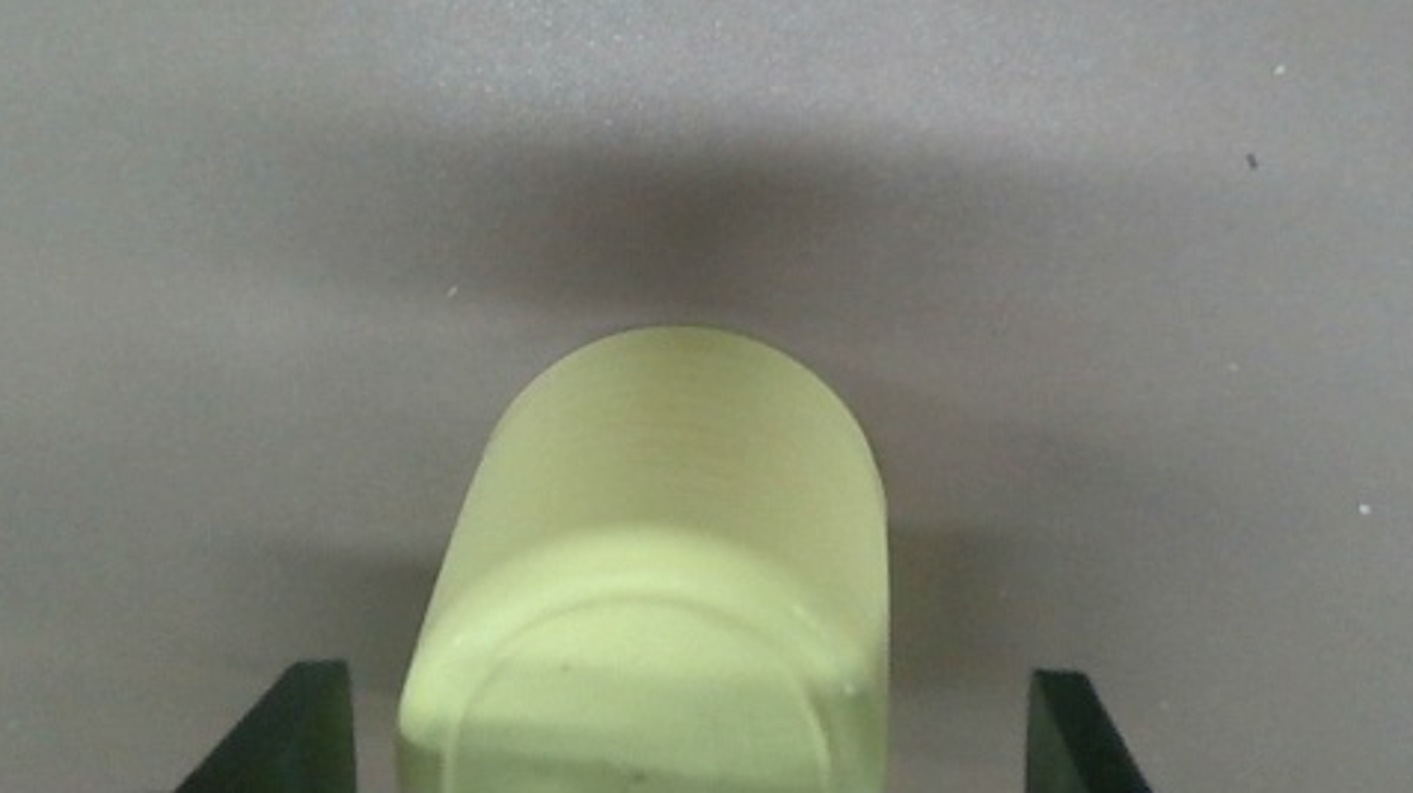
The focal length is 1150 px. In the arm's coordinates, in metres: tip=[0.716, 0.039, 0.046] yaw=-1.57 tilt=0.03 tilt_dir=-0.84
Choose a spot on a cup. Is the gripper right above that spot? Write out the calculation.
Cup: pixel (651, 648)
Going straight down, the gripper lands at: (700, 699)
Error right in the picture ≈ -0.004 m
Error up in the picture ≈ 0.023 m
Picture right, in the arm's axes = (cos(yaw), sin(yaw)) = (cos(-1.57), sin(-1.57)) = (0.001, -1.000)
Picture up, in the arm's axes = (-sin(yaw), cos(yaw)) = (1.000, 0.001)
Move = error right · picture right + error up · picture up = -0.004 · (0.001, -1.000) + 0.023 · (1.000, 0.001) = (0.023, 0.004) m
Target = tip + move = (0.716, 0.039) + (0.023, 0.004) = (0.739, 0.043) m
Distance to move = √(0.023² + 0.004²) = 0.023 m
Lined up (within 0.02 m)? 0.023 ≥ 0.02, so no
